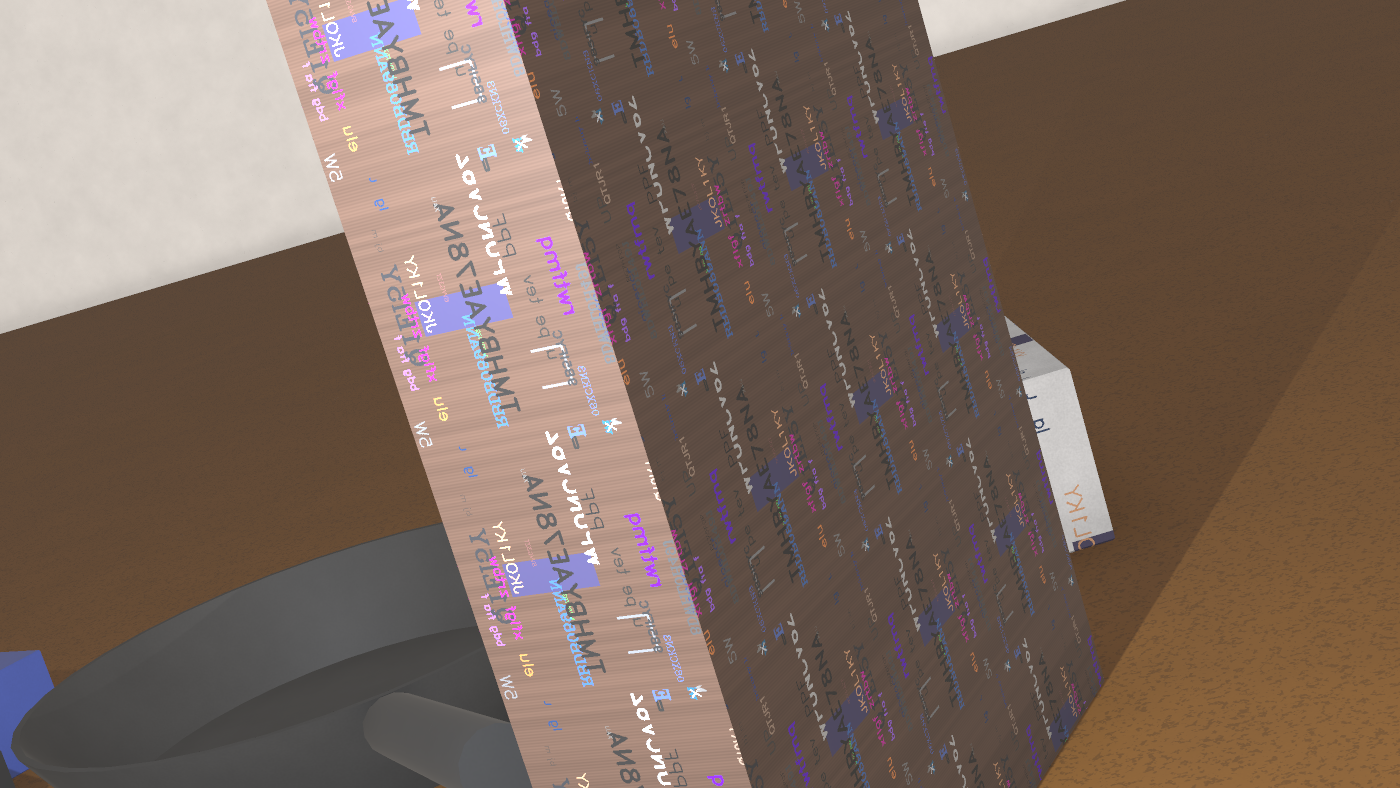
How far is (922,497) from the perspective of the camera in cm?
52.3

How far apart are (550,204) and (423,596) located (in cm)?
50.1

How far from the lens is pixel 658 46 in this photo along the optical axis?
443 millimetres

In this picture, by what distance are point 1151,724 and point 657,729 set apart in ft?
0.656

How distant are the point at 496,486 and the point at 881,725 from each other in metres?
0.117

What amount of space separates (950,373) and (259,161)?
3.082 metres

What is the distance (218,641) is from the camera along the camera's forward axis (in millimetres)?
867

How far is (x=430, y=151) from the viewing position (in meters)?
0.413

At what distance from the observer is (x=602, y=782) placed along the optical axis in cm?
44.5

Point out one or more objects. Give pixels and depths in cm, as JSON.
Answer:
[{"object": "pan", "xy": [291, 677], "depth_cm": 87.0}]

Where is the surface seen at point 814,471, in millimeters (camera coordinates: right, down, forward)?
(27, 18, 474)

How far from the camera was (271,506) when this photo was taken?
4.215 feet

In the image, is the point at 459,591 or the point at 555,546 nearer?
the point at 555,546

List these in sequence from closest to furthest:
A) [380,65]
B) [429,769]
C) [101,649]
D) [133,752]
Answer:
1. [380,65]
2. [429,769]
3. [133,752]
4. [101,649]

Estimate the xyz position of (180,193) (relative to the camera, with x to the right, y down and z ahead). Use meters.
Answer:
(-0.905, -0.349, 3.517)

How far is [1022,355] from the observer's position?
0.766 m

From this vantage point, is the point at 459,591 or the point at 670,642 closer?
the point at 670,642

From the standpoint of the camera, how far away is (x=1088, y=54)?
2592mm
